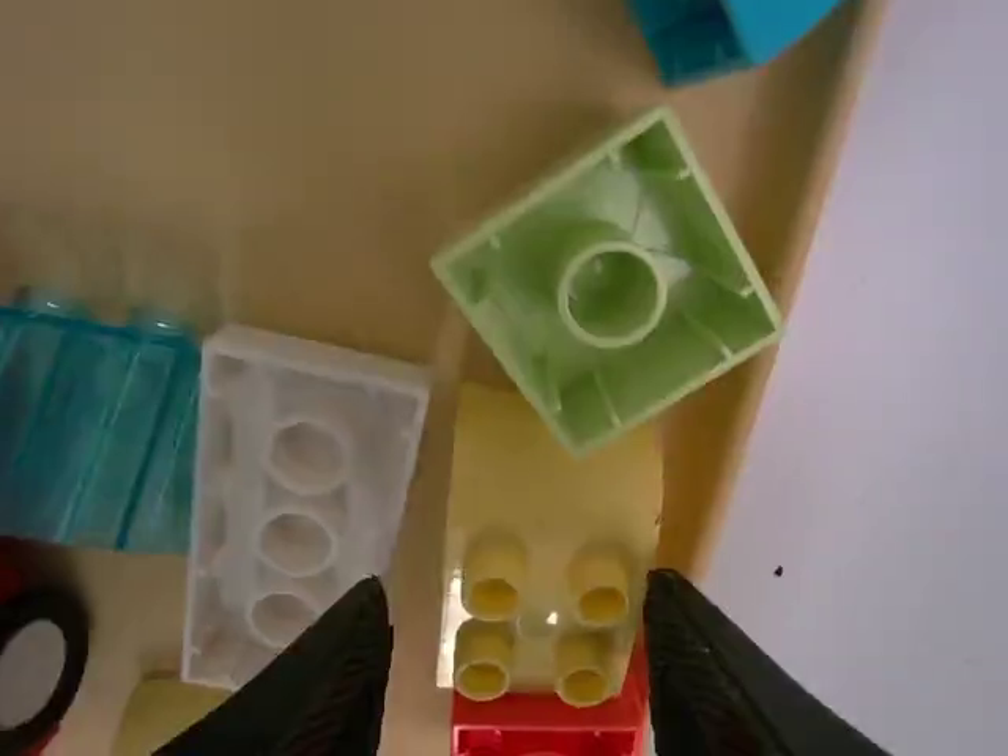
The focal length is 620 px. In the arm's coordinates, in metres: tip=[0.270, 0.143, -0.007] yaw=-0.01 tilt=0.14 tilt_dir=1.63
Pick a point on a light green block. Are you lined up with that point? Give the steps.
Light green block: pixel (693, 252)
Where the gripper would land: (520, 607)
Error right in the picture ≈ 0.022 m
Error up in the picture ≈ 0.053 m
Picture right, in the arm's axes = (cos(yaw), sin(yaw)) = (cos(-0.01), sin(-0.01)) = (1.000, -0.010)
Picture up, in the arm's axes = (-sin(yaw), cos(yaw)) = (0.010, 1.000)
Move = error right * picture right + error up * picture up = 0.022 * (1.000, -0.010) + 0.053 * (0.010, 1.000) = (0.023, 0.053) m
Goal = tip + move = (0.270, 0.143) + (0.023, 0.053) = (0.293, 0.196) m
Distance to move = sqrt(0.023^2 + 0.053^2) = 0.058 m
Lined up (within 0.02 m)? 0.058 >= 0.02, so no
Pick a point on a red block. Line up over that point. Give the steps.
Red block: pixel (553, 726)
Where the gripper would land: (520, 607)
Error right in the picture ≈ 0.005 m
Error up in the picture ≈ -0.021 m
Picture right, in the arm's axes = (cos(yaw), sin(yaw)) = (cos(-0.01), sin(-0.01)) = (1.000, -0.010)
Picture up, in the arm's axes = (-sin(yaw), cos(yaw)) = (0.010, 1.000)
Move = error right * picture right + error up * picture up = 0.005 * (1.000, -0.010) + (-0.021) * (0.010, 1.000) = (0.005, -0.021) m
Goal = tip + move = (0.270, 0.143) + (0.005, -0.021) = (0.275, 0.122) m
Distance to move = sqrt(0.005^2 + (-0.021)^2) = 0.022 m
Lined up to begin with (within 0.02 m)? 0.022 >= 0.02, so no
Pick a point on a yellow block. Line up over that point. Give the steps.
Yellow block: pixel (553, 471)
Where the gripper would land: (520, 607)
Error right in the picture ≈ 0.005 m
Error up in the picture ≈ 0.023 m
Picture right, in the arm's axes = (cos(yaw), sin(yaw)) = (cos(-0.01), sin(-0.01)) = (1.000, -0.010)
Picture up, in the arm's axes = (-sin(yaw), cos(yaw)) = (0.010, 1.000)
Move = error right * picture right + error up * picture up = 0.005 * (1.000, -0.010) + 0.023 * (0.010, 1.000) = (0.005, 0.023) m
Goal = tip + move = (0.270, 0.143) + (0.005, 0.023) = (0.275, 0.166) m
Distance to move = sqrt(0.005^2 + 0.023^2) = 0.024 m
Lined up to begin with (within 0.02 m)? 0.024 >= 0.02, so no
